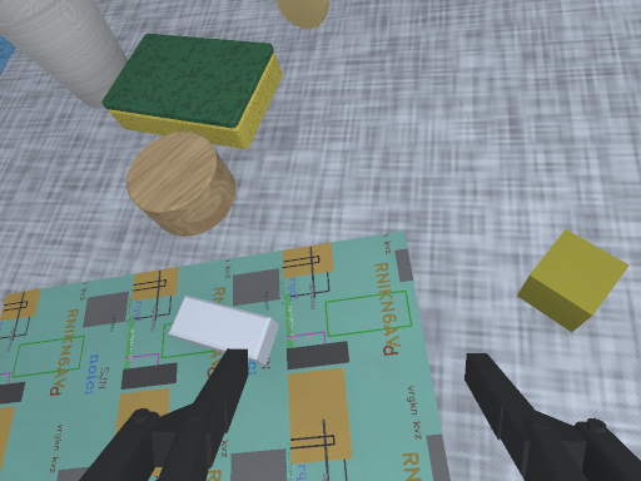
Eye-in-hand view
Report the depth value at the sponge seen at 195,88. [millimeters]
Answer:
293mm
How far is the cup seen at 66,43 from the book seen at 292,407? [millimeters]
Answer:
272mm
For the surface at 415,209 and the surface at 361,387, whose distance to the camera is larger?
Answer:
the surface at 415,209
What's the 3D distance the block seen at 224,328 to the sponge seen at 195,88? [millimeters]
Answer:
175mm
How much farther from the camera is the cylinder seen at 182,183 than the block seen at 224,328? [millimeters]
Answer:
59mm
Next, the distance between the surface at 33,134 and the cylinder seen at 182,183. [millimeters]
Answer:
183mm
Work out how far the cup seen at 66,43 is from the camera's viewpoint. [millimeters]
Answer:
290mm
